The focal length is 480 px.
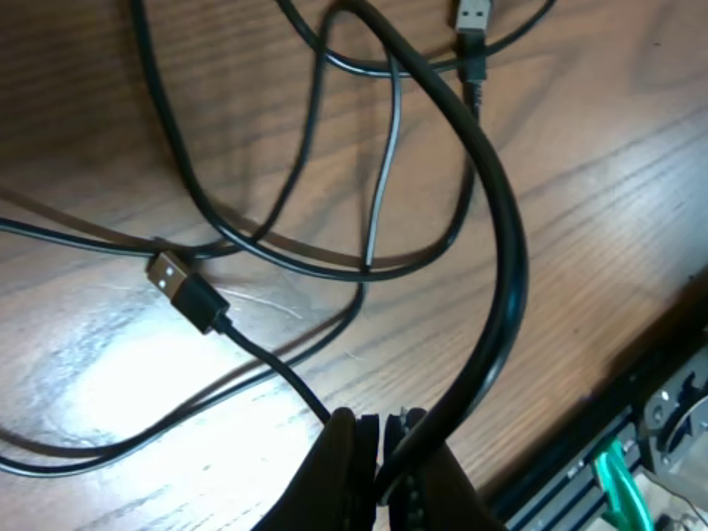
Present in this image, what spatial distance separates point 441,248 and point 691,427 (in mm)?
238

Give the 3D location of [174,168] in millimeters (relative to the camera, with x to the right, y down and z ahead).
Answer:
(-61, -33, 166)

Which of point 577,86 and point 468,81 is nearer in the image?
point 468,81

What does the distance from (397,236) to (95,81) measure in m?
0.12

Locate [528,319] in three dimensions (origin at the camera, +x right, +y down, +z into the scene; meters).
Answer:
(0.097, 0.030, 0.259)

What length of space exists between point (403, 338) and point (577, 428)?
0.15 m

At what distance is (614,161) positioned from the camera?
26.8cm

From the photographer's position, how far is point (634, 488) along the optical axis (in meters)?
0.28

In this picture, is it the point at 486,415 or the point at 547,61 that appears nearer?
the point at 547,61

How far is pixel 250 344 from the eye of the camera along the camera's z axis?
188mm

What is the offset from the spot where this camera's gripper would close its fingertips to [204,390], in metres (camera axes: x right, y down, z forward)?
(-0.061, 0.013, 0.090)

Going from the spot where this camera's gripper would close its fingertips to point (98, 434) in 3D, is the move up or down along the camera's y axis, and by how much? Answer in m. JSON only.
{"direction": "down", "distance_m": 0.025}

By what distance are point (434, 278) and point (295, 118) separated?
0.10 metres

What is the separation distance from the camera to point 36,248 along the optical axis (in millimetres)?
153

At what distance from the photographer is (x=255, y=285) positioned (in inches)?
7.33

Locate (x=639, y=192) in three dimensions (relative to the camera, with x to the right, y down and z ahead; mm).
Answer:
(176, -45, 285)

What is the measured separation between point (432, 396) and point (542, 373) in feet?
0.26

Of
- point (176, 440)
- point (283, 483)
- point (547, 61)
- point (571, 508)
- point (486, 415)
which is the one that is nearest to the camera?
point (176, 440)

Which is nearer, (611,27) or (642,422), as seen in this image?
(611,27)

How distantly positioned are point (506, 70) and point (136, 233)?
176 millimetres

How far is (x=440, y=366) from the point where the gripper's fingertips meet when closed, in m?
0.15

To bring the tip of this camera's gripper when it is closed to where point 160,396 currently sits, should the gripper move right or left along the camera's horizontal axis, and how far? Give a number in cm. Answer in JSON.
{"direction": "left", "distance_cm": 7.5}

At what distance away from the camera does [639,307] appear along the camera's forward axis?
306 millimetres

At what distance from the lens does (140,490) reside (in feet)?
0.59

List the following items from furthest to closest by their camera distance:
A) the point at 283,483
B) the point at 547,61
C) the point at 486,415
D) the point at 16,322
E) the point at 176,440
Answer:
the point at 486,415 → the point at 547,61 → the point at 283,483 → the point at 176,440 → the point at 16,322

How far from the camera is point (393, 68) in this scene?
0.636ft

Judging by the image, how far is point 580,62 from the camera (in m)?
0.24
